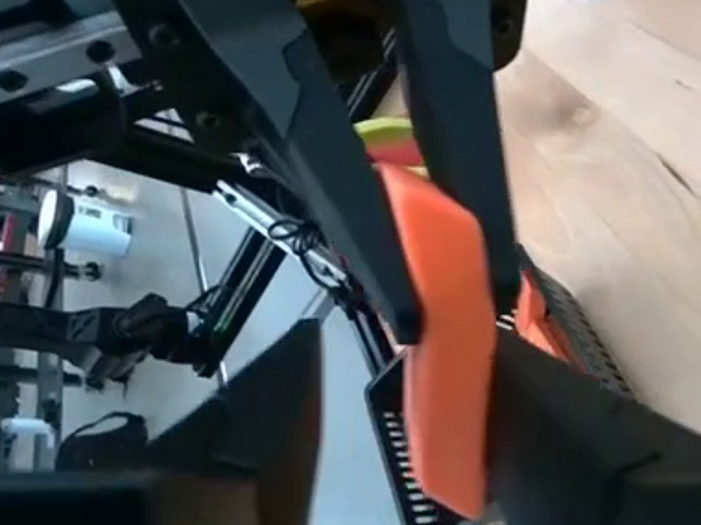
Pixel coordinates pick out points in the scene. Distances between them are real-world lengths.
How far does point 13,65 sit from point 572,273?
310 mm

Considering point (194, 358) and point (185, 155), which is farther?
point (194, 358)

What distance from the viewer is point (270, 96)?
0.325ft

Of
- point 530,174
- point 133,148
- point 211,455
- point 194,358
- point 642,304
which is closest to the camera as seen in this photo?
point 211,455

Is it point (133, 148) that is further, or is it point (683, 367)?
point (133, 148)

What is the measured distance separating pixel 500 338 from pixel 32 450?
4069mm

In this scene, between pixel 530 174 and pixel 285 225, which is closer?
pixel 530 174

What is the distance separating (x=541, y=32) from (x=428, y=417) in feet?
1.274

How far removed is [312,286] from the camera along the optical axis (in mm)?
598

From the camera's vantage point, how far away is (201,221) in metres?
3.317

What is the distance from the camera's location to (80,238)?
4.279m

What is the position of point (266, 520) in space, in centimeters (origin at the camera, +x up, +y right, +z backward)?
(-2.7, -0.9, -6.3)

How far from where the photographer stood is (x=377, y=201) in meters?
0.094

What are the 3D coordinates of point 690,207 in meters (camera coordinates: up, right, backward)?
(0.028, 0.173, -0.304)

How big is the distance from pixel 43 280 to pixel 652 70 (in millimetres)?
4742

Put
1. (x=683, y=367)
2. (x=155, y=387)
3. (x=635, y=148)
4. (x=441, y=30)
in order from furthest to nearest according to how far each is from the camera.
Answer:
(x=155, y=387) → (x=635, y=148) → (x=683, y=367) → (x=441, y=30)

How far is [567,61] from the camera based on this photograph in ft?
1.281

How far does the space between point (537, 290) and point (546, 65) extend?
17.6 centimetres

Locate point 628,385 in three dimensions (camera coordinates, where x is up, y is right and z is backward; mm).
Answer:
(-64, 144, -314)

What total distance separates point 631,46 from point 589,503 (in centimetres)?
35.4

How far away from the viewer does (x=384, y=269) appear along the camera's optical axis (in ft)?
0.304

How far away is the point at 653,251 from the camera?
0.316 meters

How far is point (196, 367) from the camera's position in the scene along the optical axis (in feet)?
2.464
